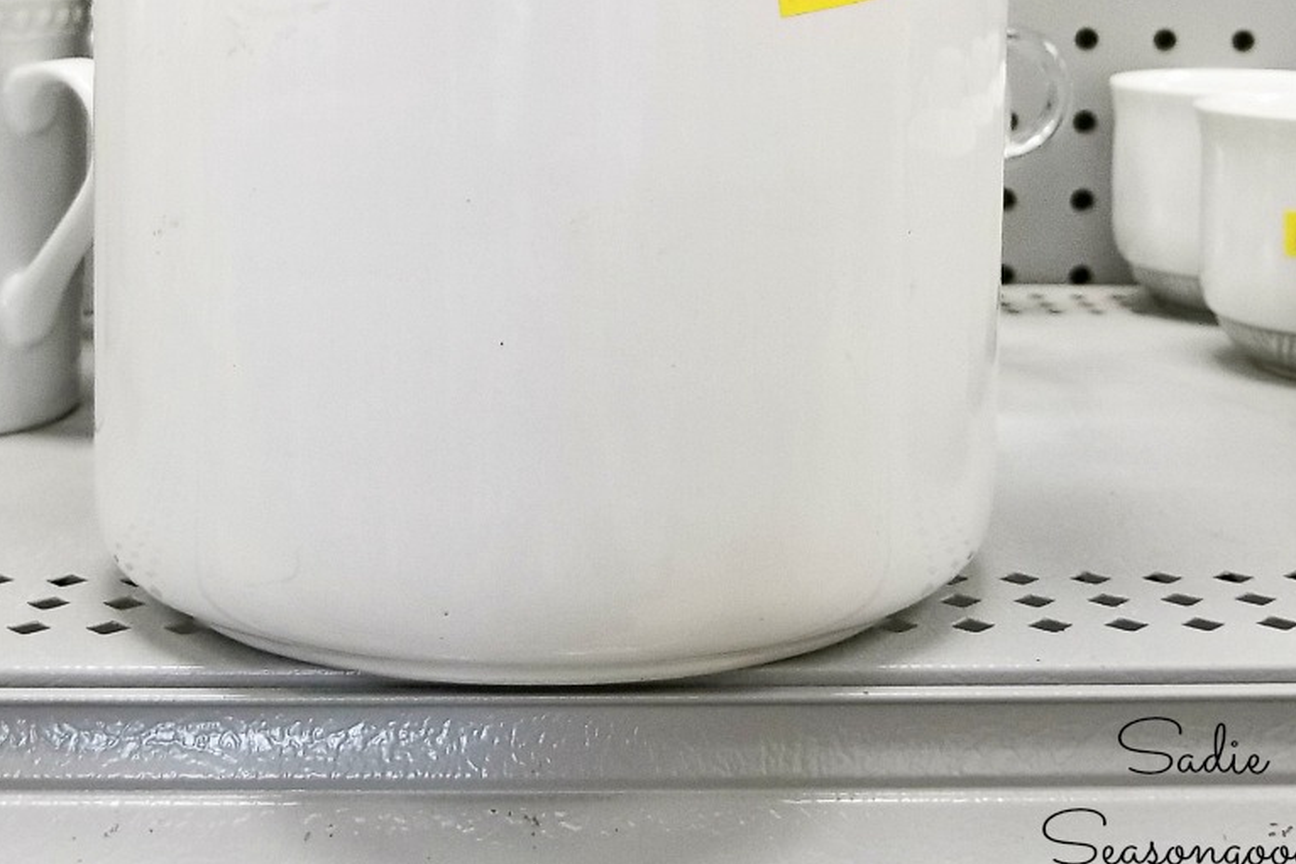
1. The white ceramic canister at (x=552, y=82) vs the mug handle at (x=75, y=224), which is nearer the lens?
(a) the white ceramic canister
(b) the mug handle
(a) the white ceramic canister
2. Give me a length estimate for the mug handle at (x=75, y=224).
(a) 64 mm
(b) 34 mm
(a) 64 mm
